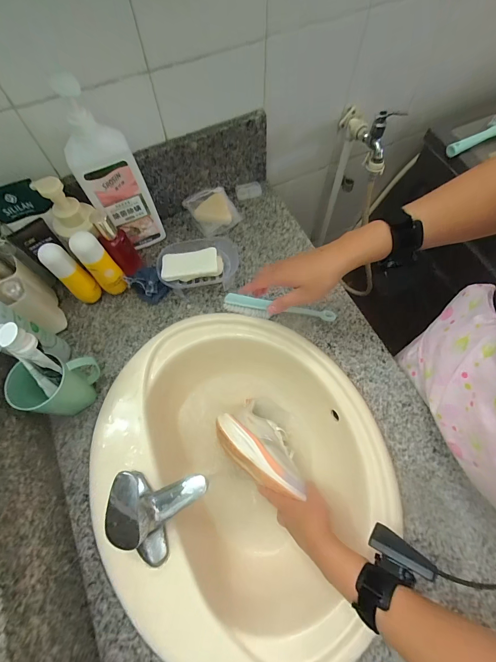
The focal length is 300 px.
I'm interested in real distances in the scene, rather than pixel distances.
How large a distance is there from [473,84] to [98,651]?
1.437 meters

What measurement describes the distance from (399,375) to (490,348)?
7.45 inches

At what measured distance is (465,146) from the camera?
674 mm

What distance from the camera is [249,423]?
570 mm

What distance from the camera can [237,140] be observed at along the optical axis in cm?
59.3

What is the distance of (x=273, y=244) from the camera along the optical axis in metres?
0.640

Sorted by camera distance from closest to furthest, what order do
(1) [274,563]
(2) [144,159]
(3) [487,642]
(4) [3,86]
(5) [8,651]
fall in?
(3) [487,642] → (5) [8,651] → (4) [3,86] → (1) [274,563] → (2) [144,159]

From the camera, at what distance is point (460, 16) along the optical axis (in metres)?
0.651

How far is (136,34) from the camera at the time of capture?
0.411 m

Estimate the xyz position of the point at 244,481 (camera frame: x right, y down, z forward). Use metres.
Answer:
(-0.007, 0.285, 0.576)

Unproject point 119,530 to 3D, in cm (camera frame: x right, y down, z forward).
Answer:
(-16.1, 25.1, 38.1)

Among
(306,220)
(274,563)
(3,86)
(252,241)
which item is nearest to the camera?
(3,86)

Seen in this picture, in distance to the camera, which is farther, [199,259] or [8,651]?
[199,259]

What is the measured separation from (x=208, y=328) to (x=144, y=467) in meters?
0.254

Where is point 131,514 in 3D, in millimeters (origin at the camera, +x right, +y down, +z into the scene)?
(-149, 235, 389)

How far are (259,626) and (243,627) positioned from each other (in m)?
0.021

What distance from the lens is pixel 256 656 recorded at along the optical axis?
0.385m

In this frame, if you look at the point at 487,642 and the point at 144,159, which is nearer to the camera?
the point at 487,642

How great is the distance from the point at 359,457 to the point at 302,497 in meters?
0.116

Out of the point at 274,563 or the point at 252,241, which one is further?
the point at 252,241

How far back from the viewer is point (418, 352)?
49.6 cm

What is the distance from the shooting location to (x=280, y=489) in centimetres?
49.0

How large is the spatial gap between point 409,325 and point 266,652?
29.80 inches
